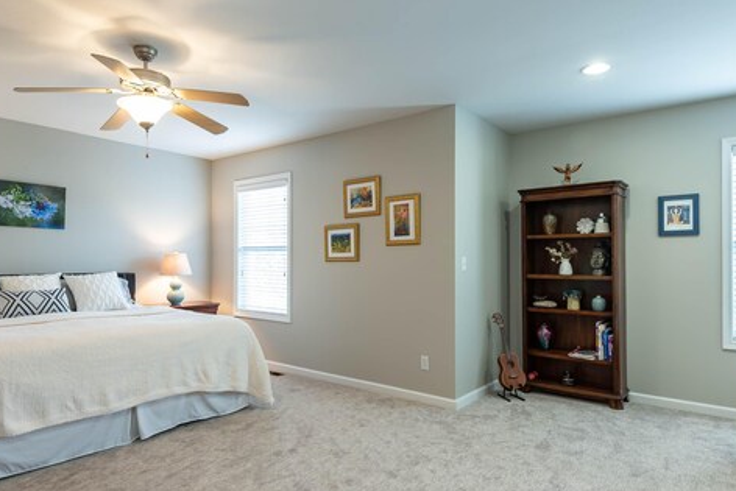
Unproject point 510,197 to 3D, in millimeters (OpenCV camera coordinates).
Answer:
(1389, -469, 4791)

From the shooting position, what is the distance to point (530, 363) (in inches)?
177

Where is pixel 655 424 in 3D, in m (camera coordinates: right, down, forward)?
(2.06, 1.29, 3.51)

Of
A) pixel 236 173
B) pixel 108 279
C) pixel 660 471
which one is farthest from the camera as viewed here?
pixel 236 173

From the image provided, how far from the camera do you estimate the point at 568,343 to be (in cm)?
444

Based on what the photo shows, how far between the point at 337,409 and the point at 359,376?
68 cm

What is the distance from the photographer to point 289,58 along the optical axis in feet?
9.94

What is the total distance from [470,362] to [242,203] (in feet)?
10.4

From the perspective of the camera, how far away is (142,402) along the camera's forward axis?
3.10 meters

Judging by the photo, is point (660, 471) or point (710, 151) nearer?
point (660, 471)

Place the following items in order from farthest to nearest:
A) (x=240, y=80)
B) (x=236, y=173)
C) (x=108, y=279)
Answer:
(x=236, y=173) → (x=108, y=279) → (x=240, y=80)

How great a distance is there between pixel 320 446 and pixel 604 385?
2.60 metres

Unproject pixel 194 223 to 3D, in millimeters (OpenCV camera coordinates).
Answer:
(-2085, -258, 5770)

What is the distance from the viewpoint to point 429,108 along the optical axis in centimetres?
401

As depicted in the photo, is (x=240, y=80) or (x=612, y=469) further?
(x=240, y=80)

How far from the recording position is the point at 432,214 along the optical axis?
4.03 metres

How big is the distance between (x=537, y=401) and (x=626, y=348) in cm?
88

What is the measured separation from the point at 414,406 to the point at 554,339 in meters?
1.54

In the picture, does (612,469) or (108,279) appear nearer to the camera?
(612,469)

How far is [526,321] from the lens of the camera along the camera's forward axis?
446cm

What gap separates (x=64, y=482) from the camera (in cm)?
254

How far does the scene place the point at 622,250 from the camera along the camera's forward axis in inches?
160

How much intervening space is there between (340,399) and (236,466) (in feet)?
4.73
